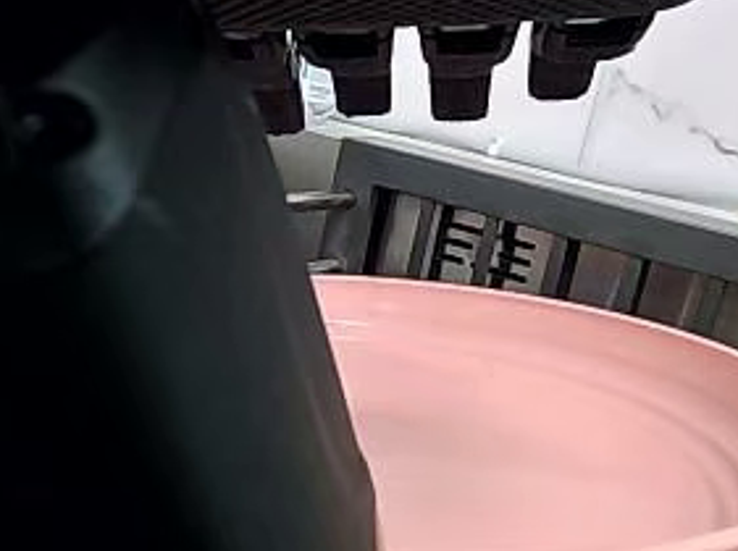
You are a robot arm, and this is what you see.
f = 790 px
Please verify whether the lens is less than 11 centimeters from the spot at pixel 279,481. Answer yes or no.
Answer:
Yes
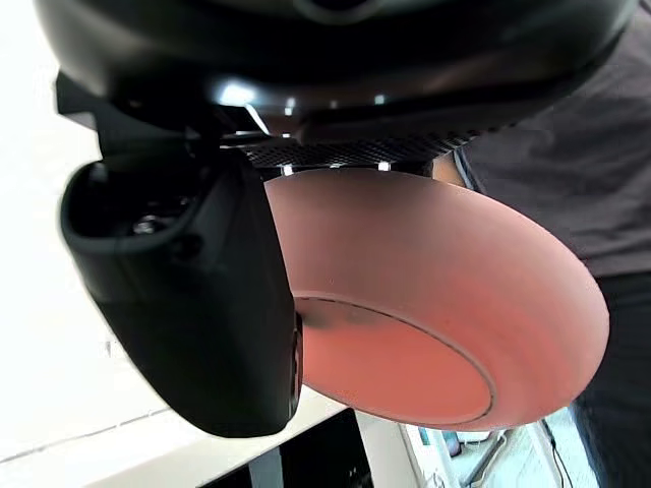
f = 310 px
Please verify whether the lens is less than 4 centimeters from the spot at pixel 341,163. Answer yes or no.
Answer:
No
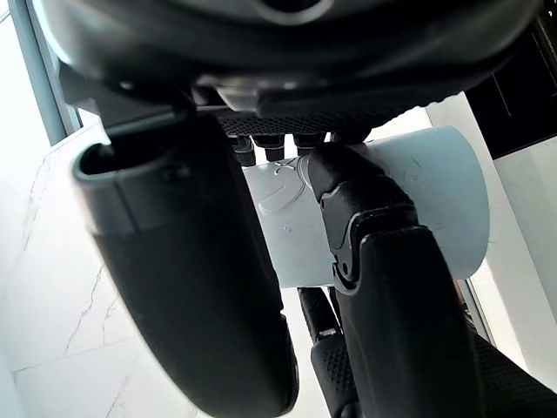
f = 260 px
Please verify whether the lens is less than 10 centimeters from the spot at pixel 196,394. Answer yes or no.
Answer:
Yes
